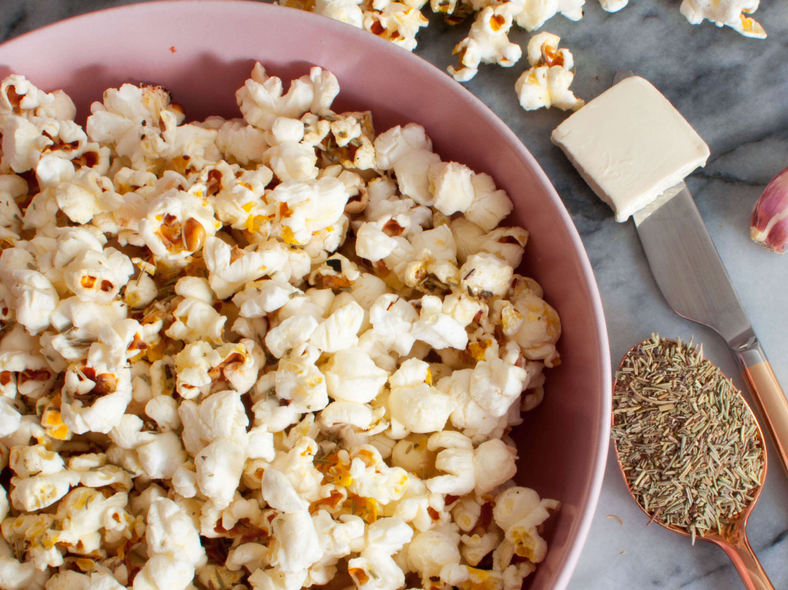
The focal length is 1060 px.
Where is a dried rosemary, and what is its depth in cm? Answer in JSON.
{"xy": [685, 438], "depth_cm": 27.5}
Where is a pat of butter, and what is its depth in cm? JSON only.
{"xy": [631, 146], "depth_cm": 28.2}
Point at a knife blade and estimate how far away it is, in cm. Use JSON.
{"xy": [691, 267], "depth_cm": 28.5}
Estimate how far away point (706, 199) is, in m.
0.294
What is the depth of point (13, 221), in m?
0.256
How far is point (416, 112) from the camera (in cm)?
26.6
